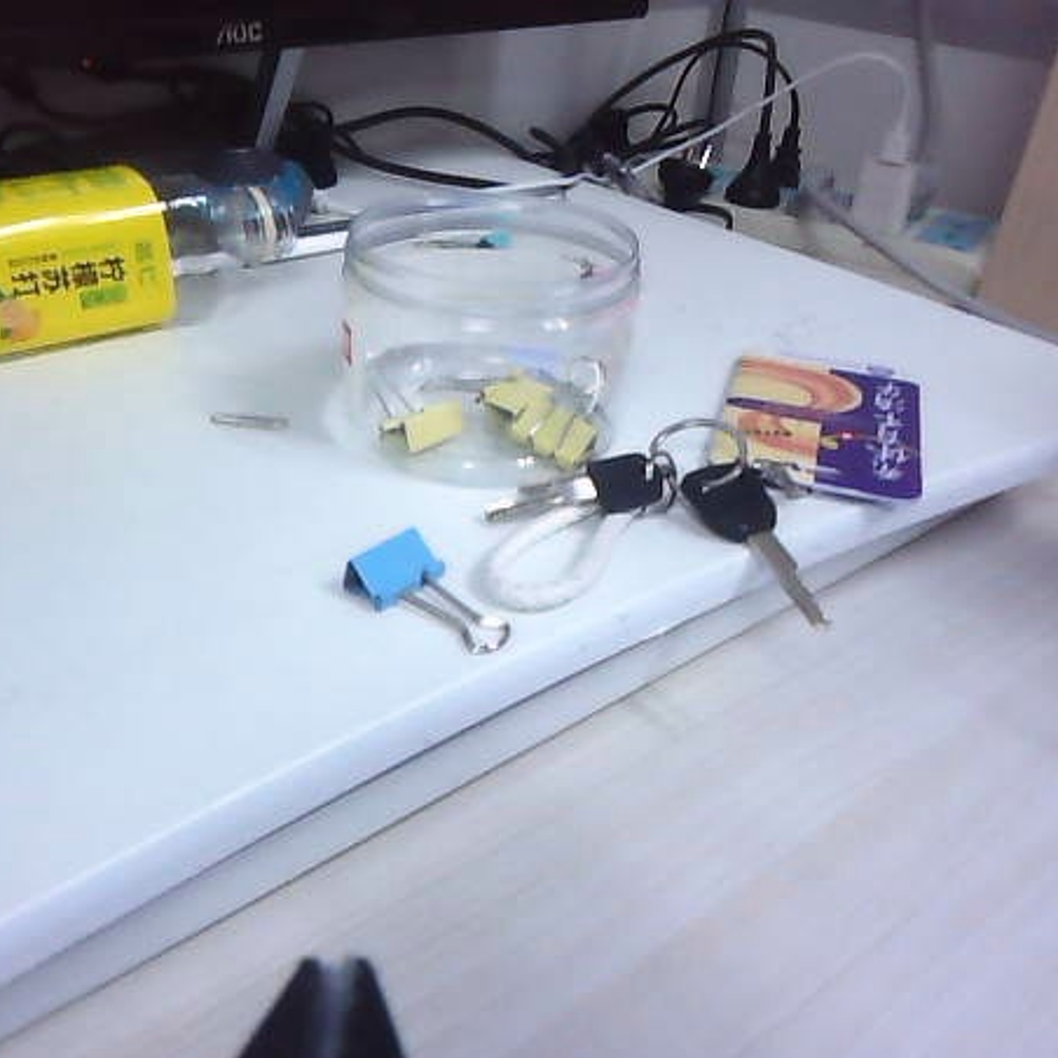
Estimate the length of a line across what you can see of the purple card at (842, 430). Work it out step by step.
True size: about 6.9 cm
Edge pixels: (723, 416), (920, 440)
Apparent size = sqrt((920 - 723)^2 + (440 - 416)^2) = 198 px
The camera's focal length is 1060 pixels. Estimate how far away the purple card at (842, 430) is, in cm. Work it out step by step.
Distance = focal length * true size / apparent size = 1060 * 6.9 / 198 = 36.9 cm
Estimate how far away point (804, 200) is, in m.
0.698
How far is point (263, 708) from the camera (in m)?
0.259
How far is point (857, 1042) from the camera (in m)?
0.257
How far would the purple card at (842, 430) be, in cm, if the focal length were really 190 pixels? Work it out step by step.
Distance = focal length * true size / apparent size = 190 * 6.9 / 198 = 6.6 cm
